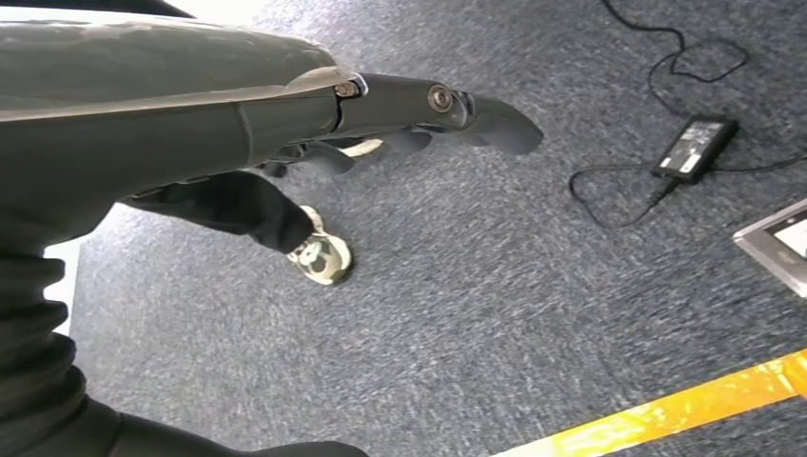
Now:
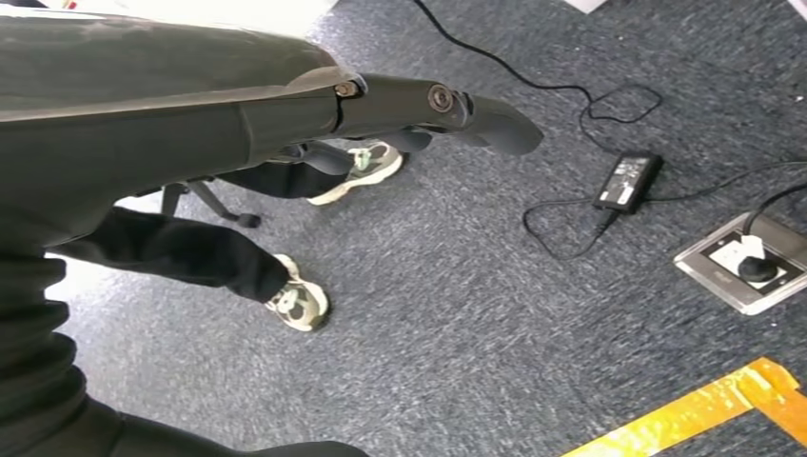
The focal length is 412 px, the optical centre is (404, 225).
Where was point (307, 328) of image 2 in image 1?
[328, 282]
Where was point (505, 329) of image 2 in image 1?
[536, 296]
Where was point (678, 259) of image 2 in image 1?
[737, 235]
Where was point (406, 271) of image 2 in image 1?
[436, 231]
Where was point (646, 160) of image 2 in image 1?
[720, 125]
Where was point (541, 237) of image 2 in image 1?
[588, 203]
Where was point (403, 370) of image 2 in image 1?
[423, 330]
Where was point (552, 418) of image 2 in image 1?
[575, 388]
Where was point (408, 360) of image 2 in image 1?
[430, 320]
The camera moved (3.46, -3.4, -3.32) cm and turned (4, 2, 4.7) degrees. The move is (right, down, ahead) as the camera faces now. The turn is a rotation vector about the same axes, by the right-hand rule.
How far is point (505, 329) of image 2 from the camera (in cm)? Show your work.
In image 1: (536, 296)
Lens distortion: small
Without the rotation = (536, 296) rotated by (-4, -2, -4.7) degrees = (529, 314)
Shift in x = 529 − 505 = 24 px
Pixels from centre = 529 − 404 = 125 px
Depth = (focal length × move right − pixels from centre × move ahead) / shift = (412 × 3.46 − 125 × (-3.32)) / 24 = (1425.52 − (-415)) / 24 = 1840.52 / 24 = 76.7 cm
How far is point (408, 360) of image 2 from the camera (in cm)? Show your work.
In image 1: (430, 320)
Lens distortion: small
Without the rotation = (430, 320) rotated by (-4, -2, -4.7) degrees = (425, 349)
Shift in x = 425 − 408 = 17 px
Pixels from centre = 425 − 404 = 21 px
Depth = (focal length × move right − pixels from centre × move ahead) / shift = (412 × 3.46 − 21 × (-3.32)) / 17 = (1425.52 − (-69.72)) / 17 = 1495.24 / 17 = 88.0 cm
